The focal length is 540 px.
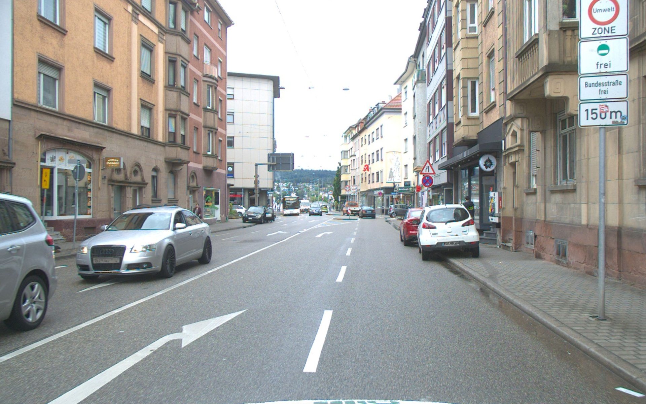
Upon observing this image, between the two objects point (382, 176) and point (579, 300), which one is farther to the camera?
point (382, 176)

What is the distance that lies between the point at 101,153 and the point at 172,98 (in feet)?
29.8

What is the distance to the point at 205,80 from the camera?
40.3m

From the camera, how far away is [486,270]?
1254 centimetres

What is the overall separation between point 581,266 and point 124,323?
9471 millimetres

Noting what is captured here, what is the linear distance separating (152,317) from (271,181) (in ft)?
218

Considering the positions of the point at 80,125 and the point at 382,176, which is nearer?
the point at 80,125

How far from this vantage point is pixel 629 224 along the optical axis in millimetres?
10154

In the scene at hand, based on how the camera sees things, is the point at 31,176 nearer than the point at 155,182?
Yes

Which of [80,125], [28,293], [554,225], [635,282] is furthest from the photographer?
[80,125]

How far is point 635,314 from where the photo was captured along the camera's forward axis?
739 centimetres

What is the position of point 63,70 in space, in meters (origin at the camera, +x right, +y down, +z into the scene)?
(-10.57, -4.88, 21.67)

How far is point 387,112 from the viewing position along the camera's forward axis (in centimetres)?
7684

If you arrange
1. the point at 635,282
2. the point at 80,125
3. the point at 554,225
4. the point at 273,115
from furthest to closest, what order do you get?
the point at 273,115 > the point at 80,125 > the point at 554,225 > the point at 635,282

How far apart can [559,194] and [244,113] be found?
2436 inches

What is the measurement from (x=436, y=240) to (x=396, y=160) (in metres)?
62.3

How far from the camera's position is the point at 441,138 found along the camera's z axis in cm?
3290

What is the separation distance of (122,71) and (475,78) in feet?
55.5

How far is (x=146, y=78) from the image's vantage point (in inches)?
1166

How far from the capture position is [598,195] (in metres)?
11.1

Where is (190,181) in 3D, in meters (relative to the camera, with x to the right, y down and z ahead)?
(-9.36, -1.08, 36.97)

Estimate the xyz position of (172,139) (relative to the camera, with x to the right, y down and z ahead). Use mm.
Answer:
(-9713, -3483, 33822)

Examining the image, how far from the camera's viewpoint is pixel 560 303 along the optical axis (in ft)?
27.1
